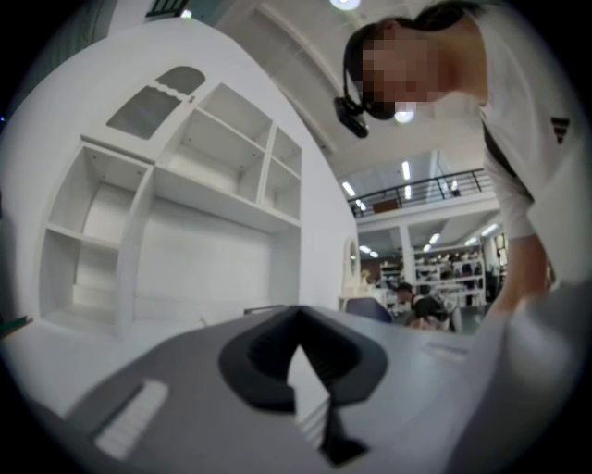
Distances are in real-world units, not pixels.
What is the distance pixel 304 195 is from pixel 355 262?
145.2 centimetres

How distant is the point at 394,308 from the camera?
2692 mm

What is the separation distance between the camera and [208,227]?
23.81 inches

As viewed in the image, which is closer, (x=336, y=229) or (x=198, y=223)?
(x=198, y=223)

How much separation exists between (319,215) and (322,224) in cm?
10.4

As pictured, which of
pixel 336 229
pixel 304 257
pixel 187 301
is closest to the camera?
pixel 187 301

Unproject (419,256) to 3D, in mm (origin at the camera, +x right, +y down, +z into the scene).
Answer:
(3381, 551, 3119)

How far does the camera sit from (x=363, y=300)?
3.405 feet

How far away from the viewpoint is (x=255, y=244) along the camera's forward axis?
80.4 centimetres

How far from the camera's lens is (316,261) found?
1.26m

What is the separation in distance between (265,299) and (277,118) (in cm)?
159.3

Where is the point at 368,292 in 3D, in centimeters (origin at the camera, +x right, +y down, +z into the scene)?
(108.7, 84.4, 191.8)

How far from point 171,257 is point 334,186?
6.849 ft

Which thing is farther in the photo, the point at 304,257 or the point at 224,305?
the point at 304,257

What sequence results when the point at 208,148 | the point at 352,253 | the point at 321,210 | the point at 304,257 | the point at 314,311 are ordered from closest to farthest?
the point at 314,311, the point at 208,148, the point at 304,257, the point at 321,210, the point at 352,253

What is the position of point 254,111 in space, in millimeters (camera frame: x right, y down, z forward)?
(-253, -745, 639)

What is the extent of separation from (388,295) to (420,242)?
3055mm

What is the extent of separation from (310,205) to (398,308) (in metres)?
3.32

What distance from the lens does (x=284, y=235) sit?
2.742ft

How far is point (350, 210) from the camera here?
2475 mm

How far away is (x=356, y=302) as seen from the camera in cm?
101.3

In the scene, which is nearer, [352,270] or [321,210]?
[321,210]

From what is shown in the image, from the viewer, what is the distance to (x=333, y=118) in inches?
158.85
